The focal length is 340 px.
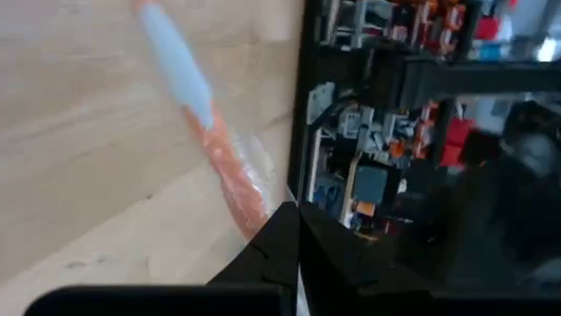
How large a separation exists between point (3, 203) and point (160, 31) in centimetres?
12.8

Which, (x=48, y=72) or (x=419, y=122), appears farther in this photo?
(x=419, y=122)

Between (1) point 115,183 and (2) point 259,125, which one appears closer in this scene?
(1) point 115,183

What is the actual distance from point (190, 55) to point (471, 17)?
7.728ft

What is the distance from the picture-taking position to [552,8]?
3181mm

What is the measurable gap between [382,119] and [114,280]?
198.5 centimetres

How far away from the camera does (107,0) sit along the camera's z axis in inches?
6.63

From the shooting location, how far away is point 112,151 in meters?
0.193

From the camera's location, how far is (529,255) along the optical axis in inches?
6.13

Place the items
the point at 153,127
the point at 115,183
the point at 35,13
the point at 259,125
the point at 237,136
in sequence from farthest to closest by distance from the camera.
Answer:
the point at 259,125 > the point at 237,136 > the point at 153,127 > the point at 115,183 > the point at 35,13

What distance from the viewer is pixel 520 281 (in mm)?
153

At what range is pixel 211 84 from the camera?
277 millimetres

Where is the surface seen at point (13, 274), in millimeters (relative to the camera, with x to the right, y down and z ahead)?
(-124, 54, 151)

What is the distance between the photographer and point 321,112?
517 millimetres

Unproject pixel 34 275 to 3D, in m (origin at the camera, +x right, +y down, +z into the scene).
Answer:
(-0.122, 0.058, 0.161)

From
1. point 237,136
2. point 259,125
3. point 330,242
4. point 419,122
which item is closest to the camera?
point 330,242

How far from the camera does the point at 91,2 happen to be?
0.160m

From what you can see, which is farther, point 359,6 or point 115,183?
point 359,6

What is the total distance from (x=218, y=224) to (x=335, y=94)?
0.268 m

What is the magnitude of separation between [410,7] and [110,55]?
2376 mm

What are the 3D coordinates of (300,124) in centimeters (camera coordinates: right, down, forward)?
(2.8, -4.9, 50.2)

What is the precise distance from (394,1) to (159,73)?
233.4 centimetres

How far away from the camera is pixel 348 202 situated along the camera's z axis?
7.227ft
